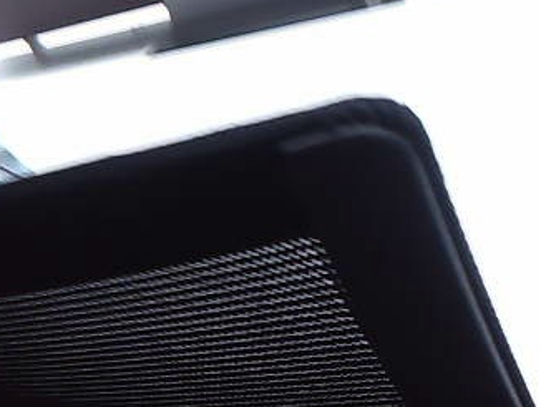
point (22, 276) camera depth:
24 cm
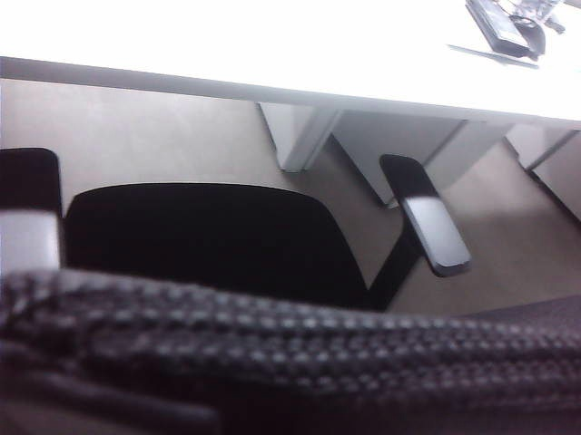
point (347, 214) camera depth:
152 cm
